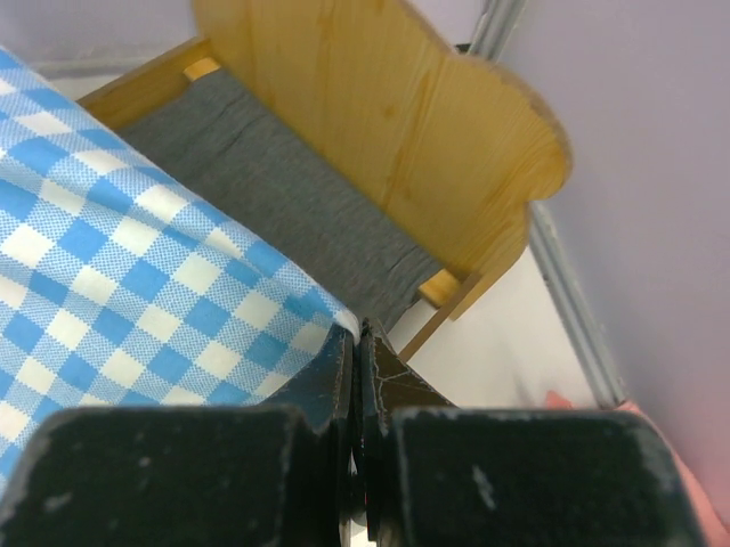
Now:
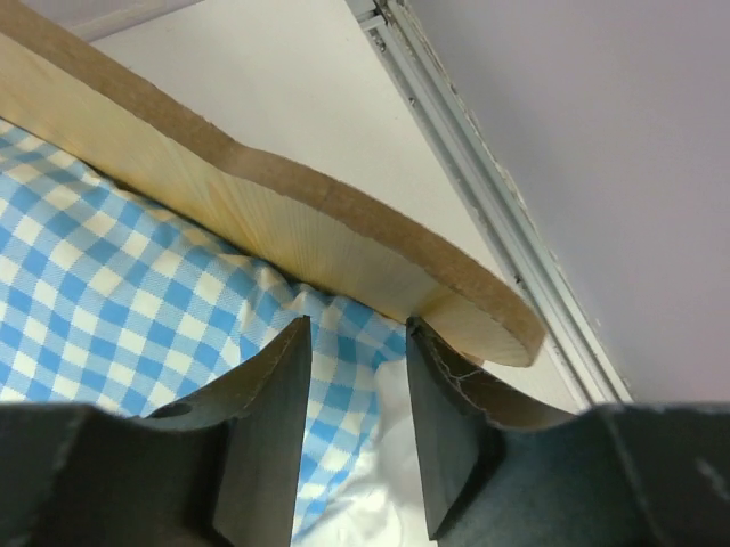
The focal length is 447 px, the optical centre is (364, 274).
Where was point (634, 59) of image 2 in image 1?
[642, 116]
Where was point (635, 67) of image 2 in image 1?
[643, 121]
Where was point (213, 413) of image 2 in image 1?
on the gripper
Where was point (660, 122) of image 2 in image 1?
[656, 154]
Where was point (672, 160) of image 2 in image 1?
[662, 178]
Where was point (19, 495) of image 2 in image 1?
on the gripper
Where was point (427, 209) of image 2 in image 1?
hidden
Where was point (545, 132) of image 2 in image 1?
[580, 171]
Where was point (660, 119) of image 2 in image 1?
[656, 152]
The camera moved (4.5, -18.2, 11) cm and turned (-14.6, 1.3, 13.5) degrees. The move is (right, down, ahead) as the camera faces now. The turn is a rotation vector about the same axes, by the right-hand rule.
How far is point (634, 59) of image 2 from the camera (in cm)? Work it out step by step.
Same point in image 1: (642, 116)
Lens distortion: small
With the camera's turn undone = (642, 116) rotated by (14.6, -1.3, -13.5) degrees = (606, -97)
Parallax in y = -97 − 59 = -156 px
Pixels from centre = -97 − 274 = -371 px
Depth = (focal length × move down − pixels from centre × move ahead) ÷ parallax = (447 × (-18.2) − (-371) × 11) ÷ (-156) = (-8135.4 − (-4081)) ÷ (-156) = -4054.4 ÷ (-156) = 26.0 cm
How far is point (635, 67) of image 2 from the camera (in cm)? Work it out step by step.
Same point in image 1: (643, 121)
Lens distortion: small
With the camera's turn undone = (643, 121) rotated by (14.6, -1.3, -13.5) degrees = (607, -91)
Parallax in y = -91 − 67 = -158 px
Pixels from centre = -91 − 274 = -365 px
Depth = (focal length × move down − pixels from centre × move ahead) ÷ parallax = (447 × (-18.2) − (-365) × 11) ÷ (-158) = (-8135.4 − (-4015)) ÷ (-158) = -4120.4 ÷ (-158) = 26.1 cm
